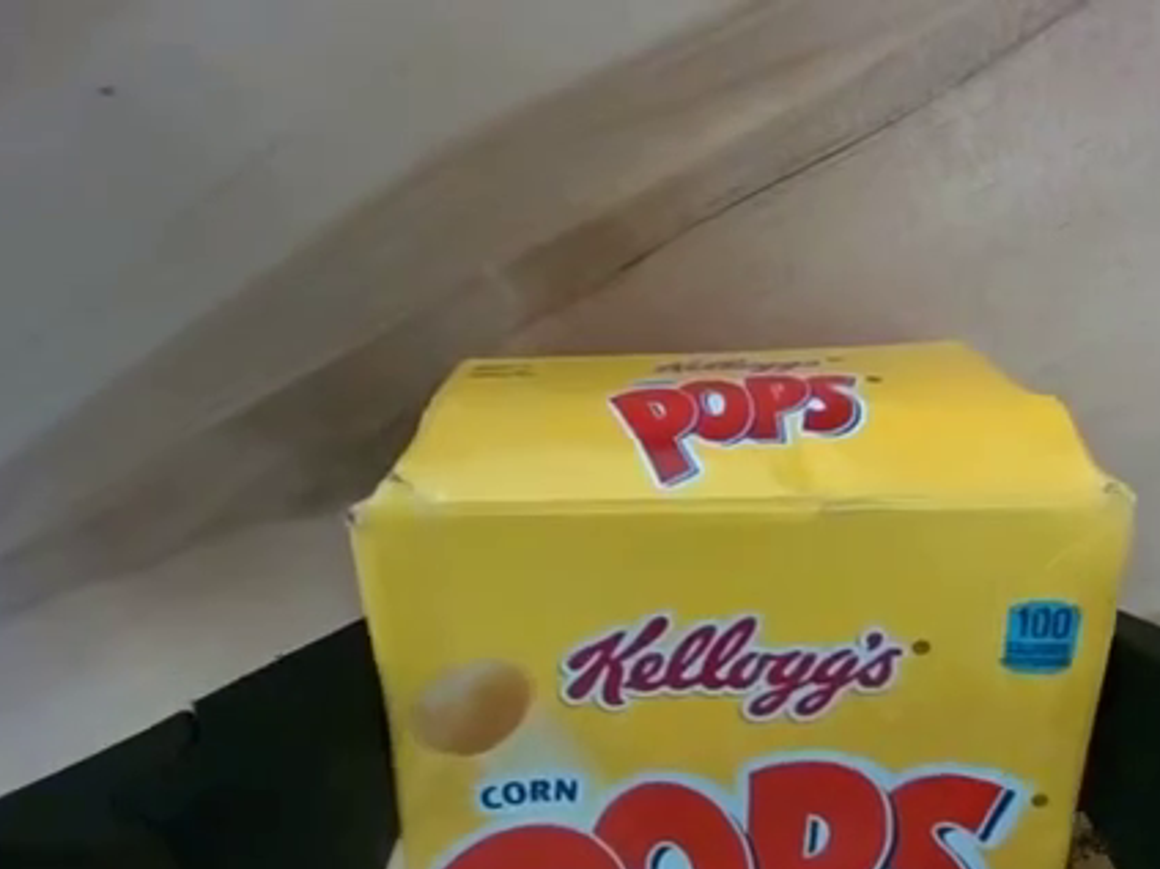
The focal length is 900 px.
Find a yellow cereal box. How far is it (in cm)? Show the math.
Position in the image: (741, 571)
Edge pixels: (382, 666), (1103, 666)
Apparent size = 1103 - 382 = 721 px
True size: about 6.5 cm
Depth = focal length * true size / apparent size = 900 * 6.5 / 721 = 8.1 cm
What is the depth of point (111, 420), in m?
0.122
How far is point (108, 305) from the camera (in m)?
0.116
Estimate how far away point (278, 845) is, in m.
0.070
